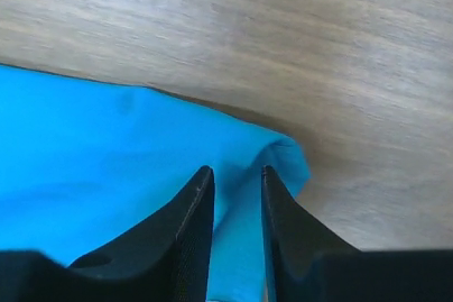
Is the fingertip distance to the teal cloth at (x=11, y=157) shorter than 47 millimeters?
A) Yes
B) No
B)
